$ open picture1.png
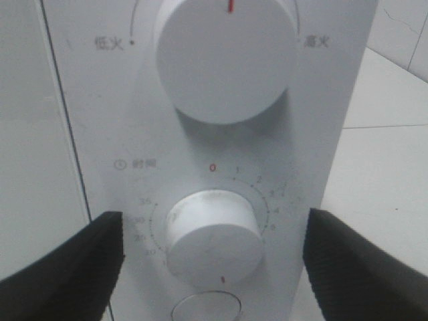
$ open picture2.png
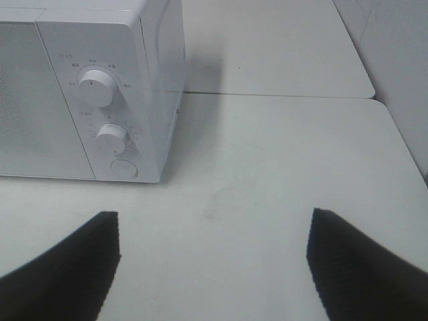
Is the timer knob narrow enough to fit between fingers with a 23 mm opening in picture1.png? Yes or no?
no
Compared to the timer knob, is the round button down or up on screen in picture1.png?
down
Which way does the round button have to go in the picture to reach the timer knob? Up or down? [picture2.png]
down
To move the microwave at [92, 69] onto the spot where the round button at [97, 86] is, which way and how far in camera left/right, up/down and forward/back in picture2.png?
5 mm to the right; 18 mm down; 1 mm back
